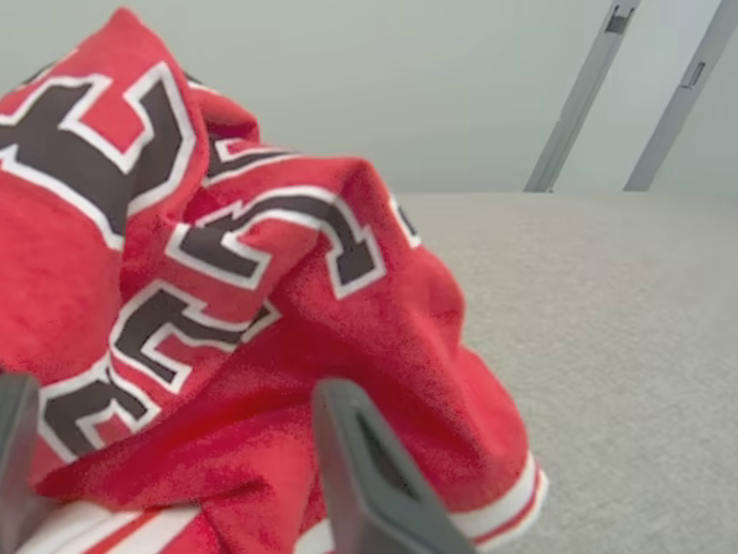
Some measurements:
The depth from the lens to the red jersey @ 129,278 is 13 cm.
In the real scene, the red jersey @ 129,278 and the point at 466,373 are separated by 7 cm, point to point.
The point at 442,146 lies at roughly 106 cm from the camera.
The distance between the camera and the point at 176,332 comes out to 14 cm.
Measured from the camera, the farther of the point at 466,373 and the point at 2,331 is the point at 466,373.
